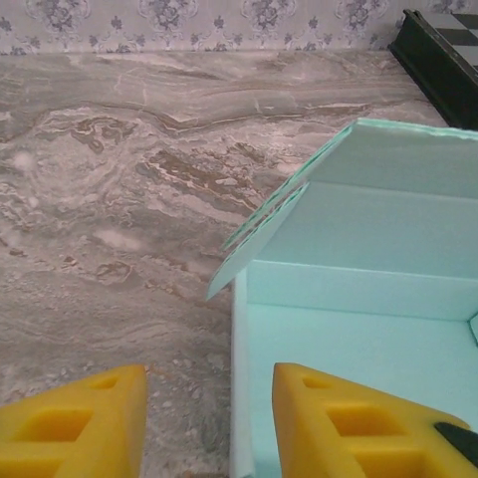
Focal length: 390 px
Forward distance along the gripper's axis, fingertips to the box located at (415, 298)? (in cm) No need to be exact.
roughly 11 centimeters
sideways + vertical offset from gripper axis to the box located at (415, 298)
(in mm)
114 millimeters to the right, then 49 millimeters down
